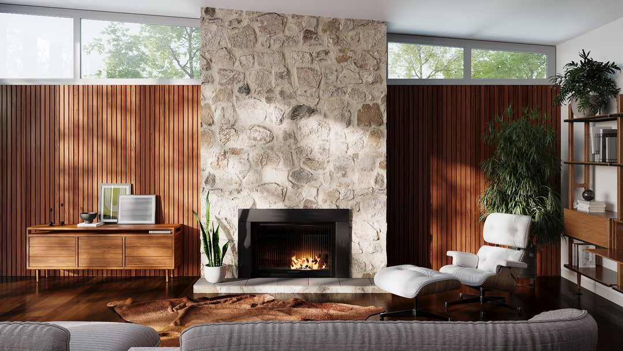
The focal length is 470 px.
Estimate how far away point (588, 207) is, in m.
4.758
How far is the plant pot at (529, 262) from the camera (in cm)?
516.0
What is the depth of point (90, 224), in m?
5.301
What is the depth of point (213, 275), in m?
4.965
